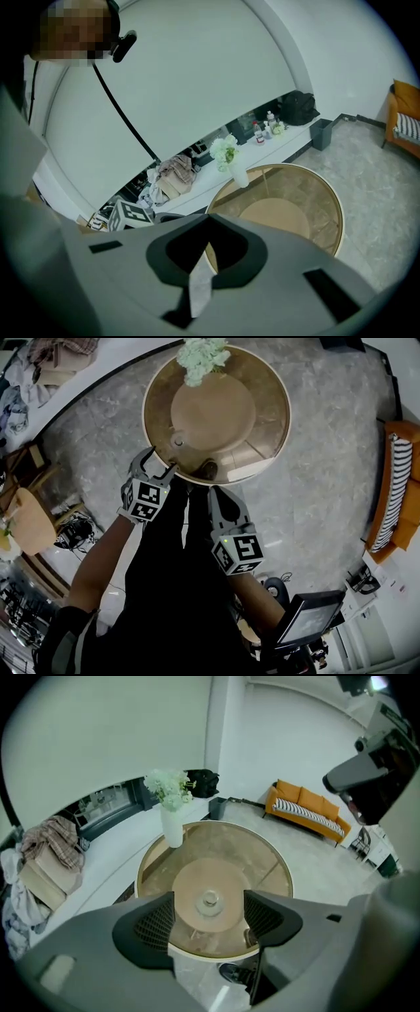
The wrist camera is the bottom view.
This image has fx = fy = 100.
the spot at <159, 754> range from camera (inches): 23.9
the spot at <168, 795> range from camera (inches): 8.7
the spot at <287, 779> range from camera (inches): 62.6
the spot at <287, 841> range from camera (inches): 51.2
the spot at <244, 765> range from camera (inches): 69.0
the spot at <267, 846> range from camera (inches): 19.4
